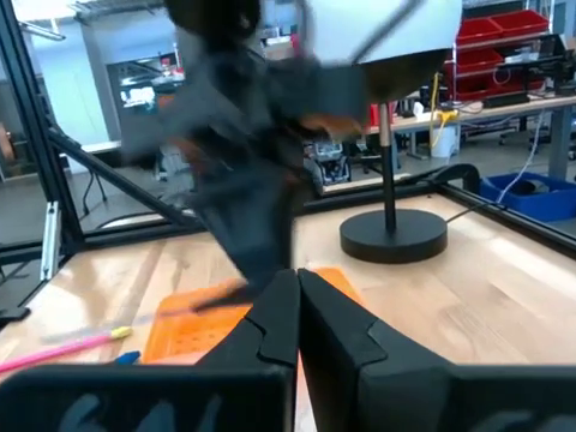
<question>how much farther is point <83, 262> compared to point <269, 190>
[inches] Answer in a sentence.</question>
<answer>My estimate is 17.4 in.</answer>
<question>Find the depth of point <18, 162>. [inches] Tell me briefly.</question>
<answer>170.4 in, roughly.</answer>
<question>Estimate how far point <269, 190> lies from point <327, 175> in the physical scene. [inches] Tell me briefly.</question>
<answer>Best guess: 87.3 in.</answer>
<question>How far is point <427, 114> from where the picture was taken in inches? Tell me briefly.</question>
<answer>Roughly 96.9 in.</answer>
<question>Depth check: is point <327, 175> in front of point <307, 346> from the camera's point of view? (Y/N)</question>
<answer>N</answer>
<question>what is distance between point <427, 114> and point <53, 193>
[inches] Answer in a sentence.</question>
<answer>I get 89.6 in.</answer>
